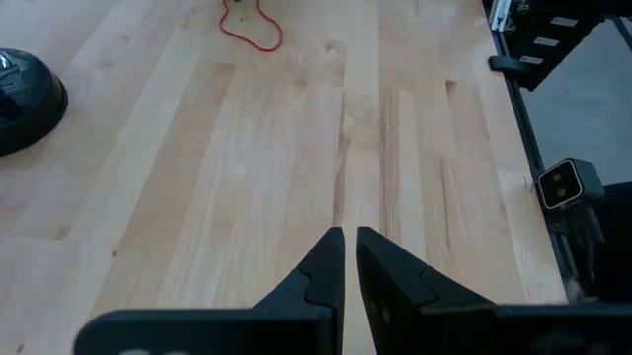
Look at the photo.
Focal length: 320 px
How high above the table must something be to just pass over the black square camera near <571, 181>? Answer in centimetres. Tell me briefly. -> It reaches 5.4 cm.
